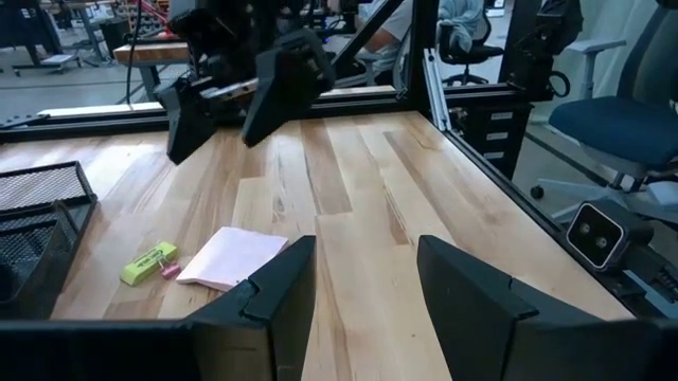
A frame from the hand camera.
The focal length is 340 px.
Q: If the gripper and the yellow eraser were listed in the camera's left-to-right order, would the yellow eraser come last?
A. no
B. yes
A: A
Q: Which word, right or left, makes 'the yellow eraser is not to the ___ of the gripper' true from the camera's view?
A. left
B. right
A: B
